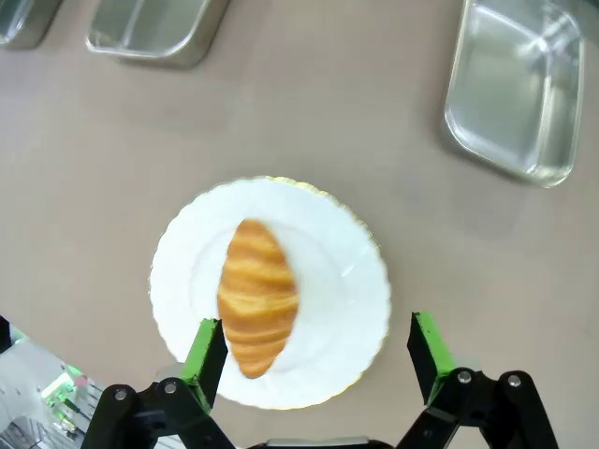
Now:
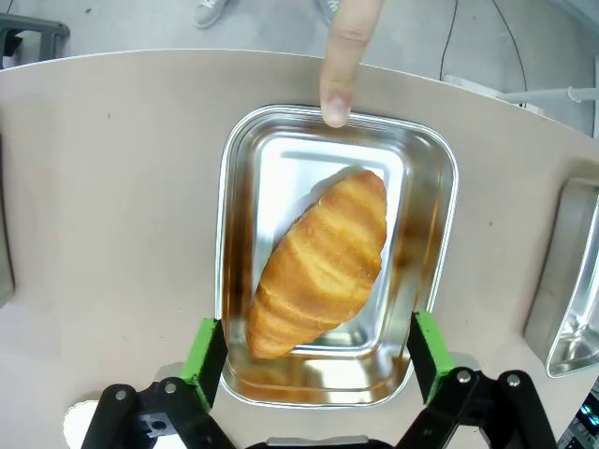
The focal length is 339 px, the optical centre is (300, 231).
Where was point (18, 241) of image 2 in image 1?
[236, 17]
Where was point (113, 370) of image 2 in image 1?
[287, 149]
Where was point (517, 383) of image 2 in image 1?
on the gripper
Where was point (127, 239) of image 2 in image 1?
[361, 31]
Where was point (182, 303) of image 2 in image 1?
[394, 89]
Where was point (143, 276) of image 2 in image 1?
[366, 59]
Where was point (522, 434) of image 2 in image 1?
on the gripper
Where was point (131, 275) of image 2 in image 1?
[354, 57]
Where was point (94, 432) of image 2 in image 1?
on the gripper
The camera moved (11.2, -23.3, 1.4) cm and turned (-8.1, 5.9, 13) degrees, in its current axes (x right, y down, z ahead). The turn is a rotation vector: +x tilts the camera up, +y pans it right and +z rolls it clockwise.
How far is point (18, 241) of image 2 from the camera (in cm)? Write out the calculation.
In image 1: (236, 17)
Lens distortion: too large to triangulate
Estimated depth ≈ 22.6 cm
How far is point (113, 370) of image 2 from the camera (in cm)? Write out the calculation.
In image 1: (287, 149)
Lens distortion: too large to triangulate
Estimated depth ≈ 26.1 cm
